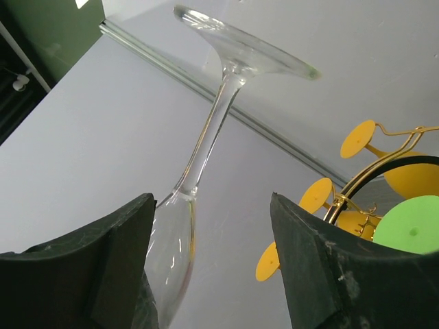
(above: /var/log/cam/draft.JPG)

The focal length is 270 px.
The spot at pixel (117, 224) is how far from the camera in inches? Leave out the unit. 3.9
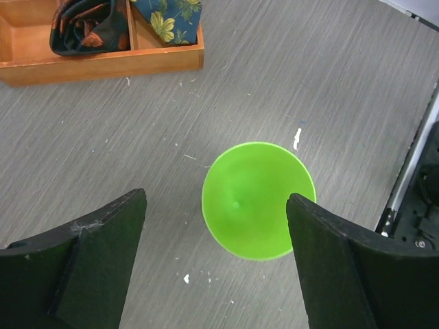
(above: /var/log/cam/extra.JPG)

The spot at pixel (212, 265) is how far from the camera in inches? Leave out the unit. 13.3
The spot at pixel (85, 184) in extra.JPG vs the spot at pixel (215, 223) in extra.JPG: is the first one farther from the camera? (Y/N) Y
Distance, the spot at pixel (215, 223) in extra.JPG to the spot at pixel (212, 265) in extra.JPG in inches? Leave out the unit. 5.6
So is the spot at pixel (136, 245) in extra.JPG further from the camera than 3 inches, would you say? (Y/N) Y
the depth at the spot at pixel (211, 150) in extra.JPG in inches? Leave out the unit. 14.3
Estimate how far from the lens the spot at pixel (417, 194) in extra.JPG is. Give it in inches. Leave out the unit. 14.4
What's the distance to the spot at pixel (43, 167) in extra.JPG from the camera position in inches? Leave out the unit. 13.4
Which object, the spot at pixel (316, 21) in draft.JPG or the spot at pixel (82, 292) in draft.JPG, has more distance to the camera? spot at pixel (316, 21) in draft.JPG
